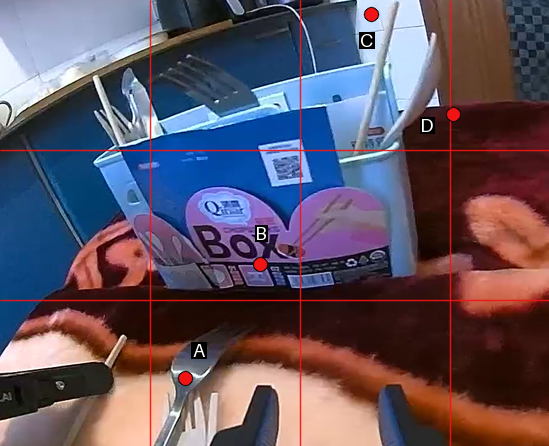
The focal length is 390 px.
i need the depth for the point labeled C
about 132.9 cm

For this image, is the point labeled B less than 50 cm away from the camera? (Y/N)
Y

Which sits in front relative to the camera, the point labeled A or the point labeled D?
the point labeled A

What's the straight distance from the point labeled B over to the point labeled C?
about 143.1 cm

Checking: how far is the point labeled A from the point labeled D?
about 40.3 cm

